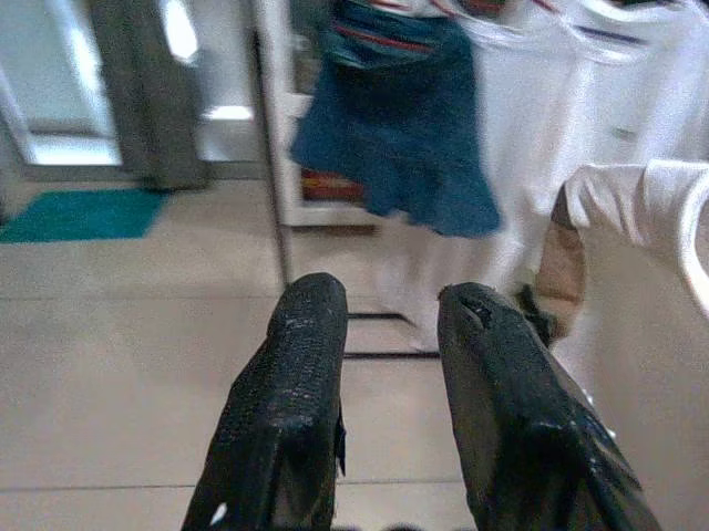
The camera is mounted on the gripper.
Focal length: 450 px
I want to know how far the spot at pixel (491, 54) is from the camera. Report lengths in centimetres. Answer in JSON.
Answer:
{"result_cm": 71.3}
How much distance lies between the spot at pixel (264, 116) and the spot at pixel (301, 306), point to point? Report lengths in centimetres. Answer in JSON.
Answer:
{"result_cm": 78.8}
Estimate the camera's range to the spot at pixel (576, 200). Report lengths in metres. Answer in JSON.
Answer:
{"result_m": 0.574}
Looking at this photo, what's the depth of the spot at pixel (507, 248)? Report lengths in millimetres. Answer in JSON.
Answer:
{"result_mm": 845}
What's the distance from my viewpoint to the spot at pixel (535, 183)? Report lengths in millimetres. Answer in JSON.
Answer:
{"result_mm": 721}
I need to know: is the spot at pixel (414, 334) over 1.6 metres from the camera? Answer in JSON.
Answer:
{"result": false}
